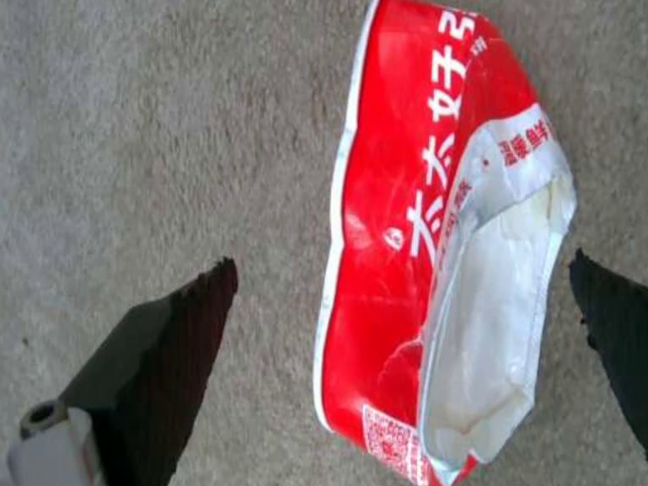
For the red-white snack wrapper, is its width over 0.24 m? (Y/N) N.
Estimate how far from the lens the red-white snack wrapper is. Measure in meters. 0.133 m.
